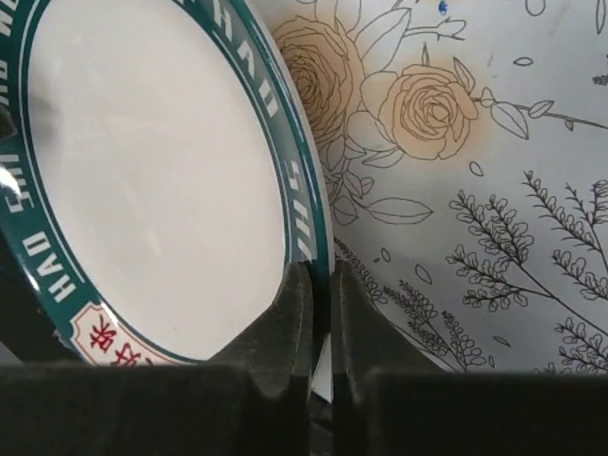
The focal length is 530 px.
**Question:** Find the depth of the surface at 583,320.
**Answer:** Estimated at 13.4 cm.

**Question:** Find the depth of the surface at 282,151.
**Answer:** Estimated at 14.7 cm.

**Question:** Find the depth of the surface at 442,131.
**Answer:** Estimated at 14.1 cm.

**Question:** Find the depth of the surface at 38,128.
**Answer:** Estimated at 23.0 cm.

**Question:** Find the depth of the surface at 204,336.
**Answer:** Estimated at 21.3 cm.

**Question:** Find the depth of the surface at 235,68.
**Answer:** Estimated at 15.8 cm.

